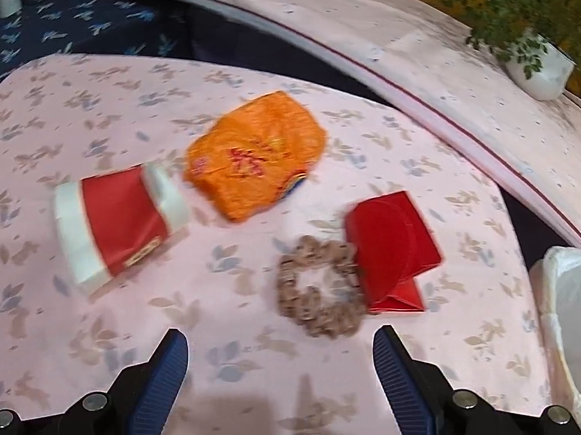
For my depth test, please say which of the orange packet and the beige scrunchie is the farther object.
That would be the orange packet.

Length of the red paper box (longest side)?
It measures roughly 3.6 in.

